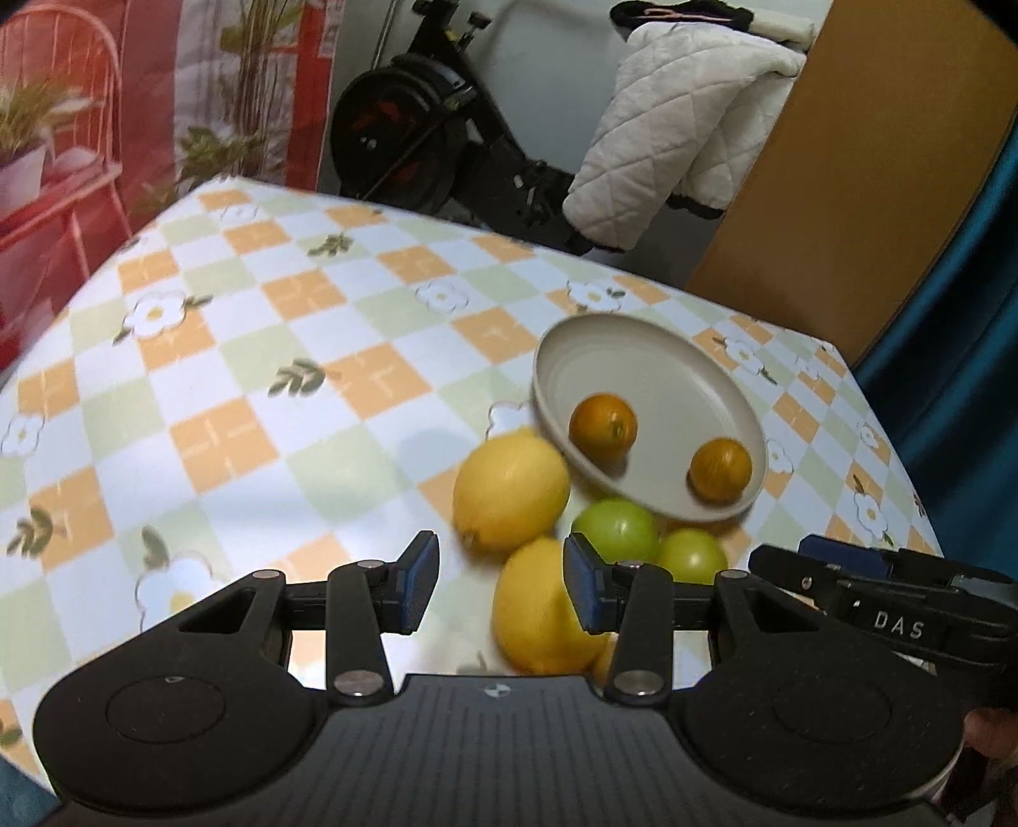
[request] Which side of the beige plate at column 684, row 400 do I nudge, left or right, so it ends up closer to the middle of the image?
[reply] right
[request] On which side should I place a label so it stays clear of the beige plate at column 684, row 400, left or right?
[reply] left
